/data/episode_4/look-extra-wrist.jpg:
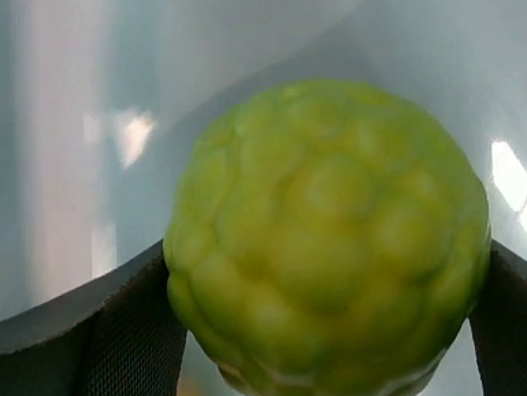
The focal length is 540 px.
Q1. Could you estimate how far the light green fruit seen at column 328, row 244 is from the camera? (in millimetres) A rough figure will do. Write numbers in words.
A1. ninety-five millimetres

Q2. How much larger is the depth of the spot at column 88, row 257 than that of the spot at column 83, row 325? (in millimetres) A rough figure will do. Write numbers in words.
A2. one hundred seven millimetres

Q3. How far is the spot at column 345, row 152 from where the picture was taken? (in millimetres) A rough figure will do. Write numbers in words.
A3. one hundred three millimetres

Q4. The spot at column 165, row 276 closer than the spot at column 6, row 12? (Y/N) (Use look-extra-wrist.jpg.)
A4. Y

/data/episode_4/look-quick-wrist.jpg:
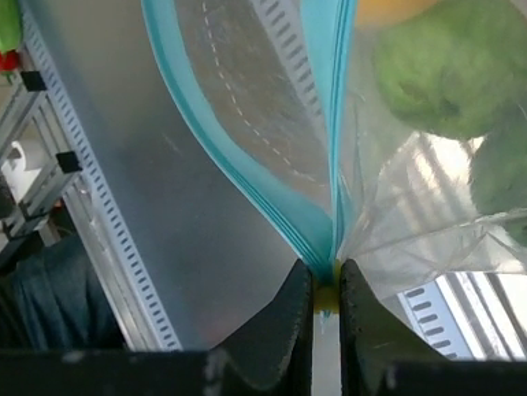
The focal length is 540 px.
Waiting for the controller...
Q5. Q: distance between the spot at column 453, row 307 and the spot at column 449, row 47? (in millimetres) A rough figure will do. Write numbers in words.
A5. two hundred twenty-seven millimetres

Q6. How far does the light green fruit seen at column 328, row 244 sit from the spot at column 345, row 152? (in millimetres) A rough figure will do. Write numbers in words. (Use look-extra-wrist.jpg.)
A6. twenty millimetres

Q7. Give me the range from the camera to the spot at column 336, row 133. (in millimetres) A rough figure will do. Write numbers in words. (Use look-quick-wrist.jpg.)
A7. one hundred twenty-eight millimetres

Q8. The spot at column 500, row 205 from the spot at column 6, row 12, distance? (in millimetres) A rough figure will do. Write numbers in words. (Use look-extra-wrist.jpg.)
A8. one hundred eighty-eight millimetres

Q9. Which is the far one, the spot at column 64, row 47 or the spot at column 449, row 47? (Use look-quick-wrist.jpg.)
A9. the spot at column 64, row 47

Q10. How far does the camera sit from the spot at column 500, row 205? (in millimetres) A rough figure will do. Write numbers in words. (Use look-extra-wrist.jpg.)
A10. one hundred sixty-nine millimetres

